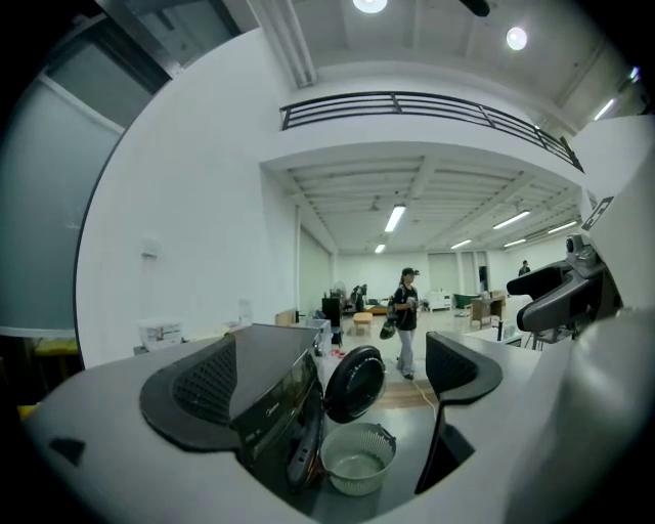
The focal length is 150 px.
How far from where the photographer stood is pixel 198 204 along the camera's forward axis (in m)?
0.809

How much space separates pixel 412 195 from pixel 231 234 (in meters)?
2.633

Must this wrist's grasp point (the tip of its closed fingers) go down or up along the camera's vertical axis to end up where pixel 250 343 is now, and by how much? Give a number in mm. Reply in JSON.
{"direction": "down", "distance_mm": 255}

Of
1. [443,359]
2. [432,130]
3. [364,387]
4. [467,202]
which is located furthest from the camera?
[467,202]

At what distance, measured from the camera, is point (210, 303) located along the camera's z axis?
897 millimetres

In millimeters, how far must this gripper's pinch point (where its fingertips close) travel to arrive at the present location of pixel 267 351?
472

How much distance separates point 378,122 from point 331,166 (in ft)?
2.793

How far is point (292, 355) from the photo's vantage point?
1.405ft

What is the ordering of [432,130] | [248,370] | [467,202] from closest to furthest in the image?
[248,370], [432,130], [467,202]

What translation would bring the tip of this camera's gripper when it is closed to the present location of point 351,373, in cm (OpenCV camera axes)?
(8.7, 50.2, 55.8)

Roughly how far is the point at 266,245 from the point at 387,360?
2.611 meters

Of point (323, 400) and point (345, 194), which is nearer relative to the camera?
point (323, 400)

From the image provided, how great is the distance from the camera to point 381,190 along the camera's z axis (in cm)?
250.7

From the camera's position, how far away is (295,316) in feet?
7.223

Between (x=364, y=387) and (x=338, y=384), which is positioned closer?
(x=338, y=384)

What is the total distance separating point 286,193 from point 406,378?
10.216ft

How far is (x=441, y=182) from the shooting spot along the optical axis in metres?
2.108

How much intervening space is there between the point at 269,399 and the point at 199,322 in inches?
36.13

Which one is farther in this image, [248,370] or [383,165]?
[383,165]

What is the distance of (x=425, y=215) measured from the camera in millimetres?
3341

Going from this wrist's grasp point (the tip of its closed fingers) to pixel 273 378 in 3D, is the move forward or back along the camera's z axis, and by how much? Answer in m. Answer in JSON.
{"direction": "forward", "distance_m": 0.190}

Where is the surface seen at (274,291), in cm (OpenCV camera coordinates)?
(-69.4, 36.1, 178.7)

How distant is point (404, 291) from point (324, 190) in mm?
2072

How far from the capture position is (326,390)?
61.6cm

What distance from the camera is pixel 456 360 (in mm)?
61

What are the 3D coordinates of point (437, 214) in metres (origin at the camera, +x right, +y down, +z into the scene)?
(2.538, -1.137, 3.239)

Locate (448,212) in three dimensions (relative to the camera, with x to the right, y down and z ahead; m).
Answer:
(2.772, -1.170, 3.091)
